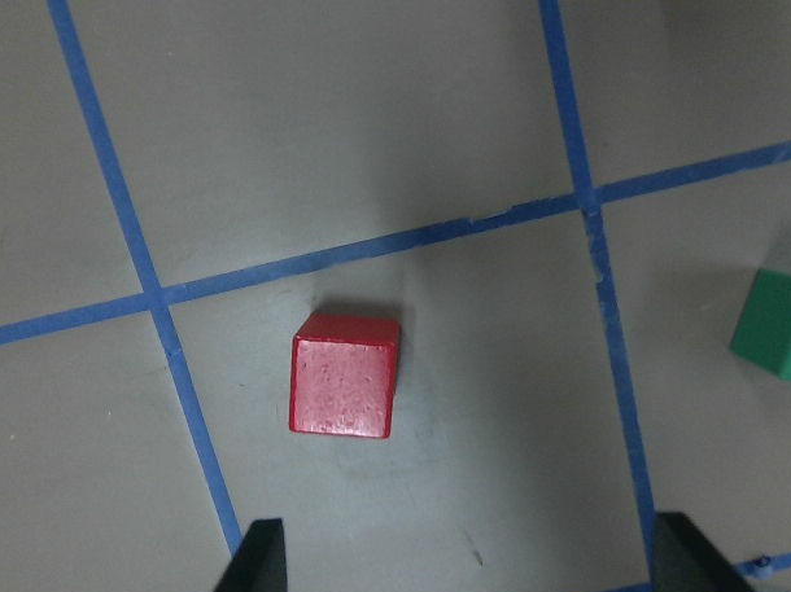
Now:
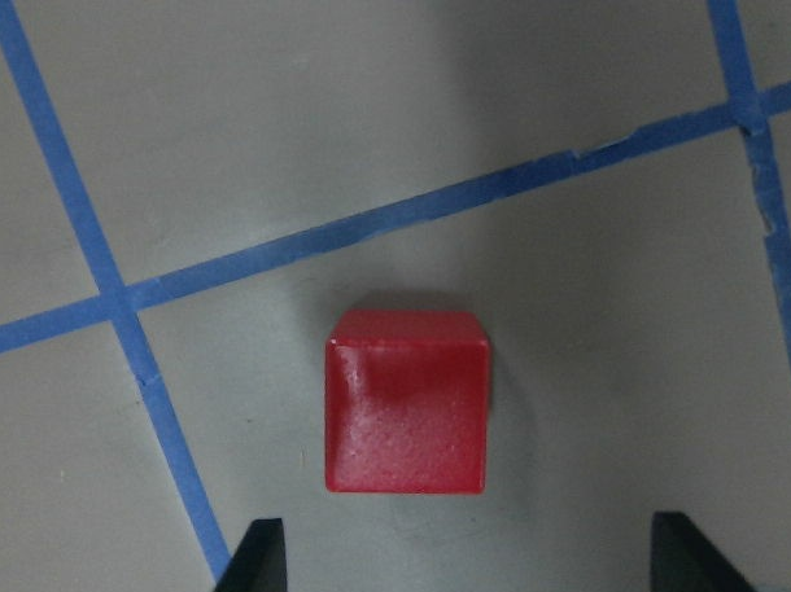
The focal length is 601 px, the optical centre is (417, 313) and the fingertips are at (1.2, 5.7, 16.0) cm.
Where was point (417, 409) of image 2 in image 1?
[349, 383]
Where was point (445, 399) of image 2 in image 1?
[367, 378]
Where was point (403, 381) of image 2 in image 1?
[341, 364]
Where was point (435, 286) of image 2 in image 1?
[373, 301]
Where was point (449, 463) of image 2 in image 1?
[368, 419]
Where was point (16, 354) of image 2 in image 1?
[83, 329]
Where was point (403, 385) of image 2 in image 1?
[341, 367]
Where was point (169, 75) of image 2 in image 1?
[200, 150]
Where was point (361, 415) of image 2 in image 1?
[313, 384]
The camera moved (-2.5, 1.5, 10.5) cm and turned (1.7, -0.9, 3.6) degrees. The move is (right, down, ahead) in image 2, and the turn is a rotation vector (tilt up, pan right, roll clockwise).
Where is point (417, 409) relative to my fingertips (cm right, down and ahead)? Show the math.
Match in image 1: (349, 383)
Lens distortion: small
Corrected for the turn = (349, 383) rotated by (-1.7, 0.9, -3.6) degrees = (363, 405)
Shift in x = 363 − 417 = -54 px
Pixels from centre = 363 − 417 = -54 px
Depth = (focal length × move right − pixels from centre × move ahead) ÷ shift = (601 × (-2.5) − (-54) × 10.5) ÷ (-54) = (-1502.5 − (-567)) ÷ (-54) = -935.5 ÷ (-54) = 17.3 cm
Right of the camera = (x − centre x) × depth ÷ focal length = (417 − 417) × 17.3 ÷ 601 = 0.0 cm
Down from the camera = (y − centre y) × depth ÷ focal length = (409 − 313) × 17.3 ÷ 601 = 2.8 cm
From the fingertips = (right, down, depth) − fingertips = (0.0, 2.8, 17.3) − (1.2, 5.7, 16.0) = (-1.2, -2.9, 1.3) cm
Between the fingers? no
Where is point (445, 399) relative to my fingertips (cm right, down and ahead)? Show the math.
Match in image 1: (367, 378)
Lens distortion: small
Corrected for the turn = (367, 378) rotated by (-1.7, 0.9, -3.6) degrees = (381, 399)
Shift in x = 381 − 445 = -64 px
Pixels from centre = 381 − 417 = -36 px
Depth = (focal length × move right − pixels from centre × move ahead) ÷ shift = (601 × (-2.5) − (-36) × 10.5) ÷ (-64) = (-1502.5 − (-378)) ÷ (-64) = -1124.5 ÷ (-64) = 17.6 cm
Right of the camera = (x − centre x) × depth ÷ focal length = (445 − 417) × 17.6 ÷ 601 = 0.8 cm
Down from the camera = (y − centre y) × depth ÷ focal length = (399 − 313) × 17.6 ÷ 601 = 2.5 cm
From the fingertips = (right, down, depth) − fingertips = (0.8, 2.5, 17.6) − (1.2, 5.7, 16.0) = (-0.4, -3.2, 1.6) cm
Between the fingers? no
